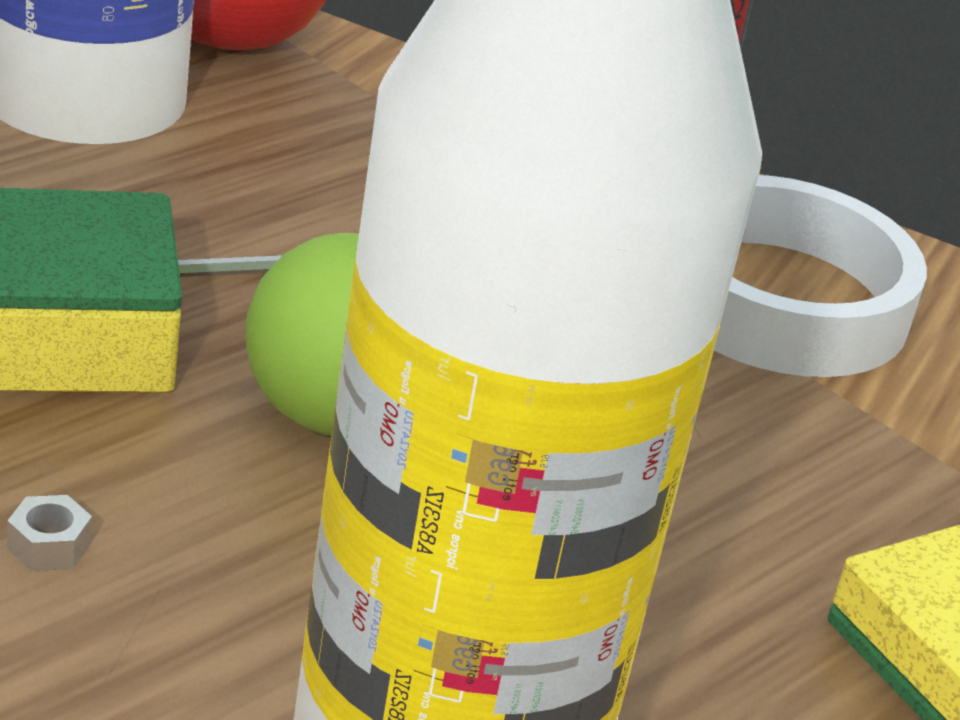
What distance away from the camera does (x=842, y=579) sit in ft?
1.850

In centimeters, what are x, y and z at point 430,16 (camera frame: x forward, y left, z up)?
(38.4, 0.9, 6.5)

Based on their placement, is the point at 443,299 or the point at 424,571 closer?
the point at 443,299

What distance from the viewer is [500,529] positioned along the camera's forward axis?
0.406 metres

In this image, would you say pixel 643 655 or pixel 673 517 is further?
pixel 673 517

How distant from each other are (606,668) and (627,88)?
0.142 m

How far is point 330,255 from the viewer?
0.588 m

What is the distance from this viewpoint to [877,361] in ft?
2.251

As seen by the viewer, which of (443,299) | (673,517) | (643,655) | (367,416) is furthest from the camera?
(673,517)

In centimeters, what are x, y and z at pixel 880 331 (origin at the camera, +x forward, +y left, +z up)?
(67.6, -13.3, 0.9)

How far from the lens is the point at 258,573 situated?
555 mm

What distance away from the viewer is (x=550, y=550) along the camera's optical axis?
41.0 centimetres

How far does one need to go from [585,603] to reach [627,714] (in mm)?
117

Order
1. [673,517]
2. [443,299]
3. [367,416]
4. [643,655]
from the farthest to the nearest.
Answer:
[673,517]
[643,655]
[367,416]
[443,299]

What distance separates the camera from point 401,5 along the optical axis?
7.672ft

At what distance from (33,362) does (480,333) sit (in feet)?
0.830

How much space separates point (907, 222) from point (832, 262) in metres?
1.389

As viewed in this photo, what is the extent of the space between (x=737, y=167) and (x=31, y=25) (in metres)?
0.395

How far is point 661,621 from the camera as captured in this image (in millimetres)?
564

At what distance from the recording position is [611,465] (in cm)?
40.2

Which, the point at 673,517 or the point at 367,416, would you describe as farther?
the point at 673,517

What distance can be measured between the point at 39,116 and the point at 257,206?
8.7 centimetres

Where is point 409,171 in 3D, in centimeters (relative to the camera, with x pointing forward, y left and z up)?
(37.8, 1.3, 3.5)
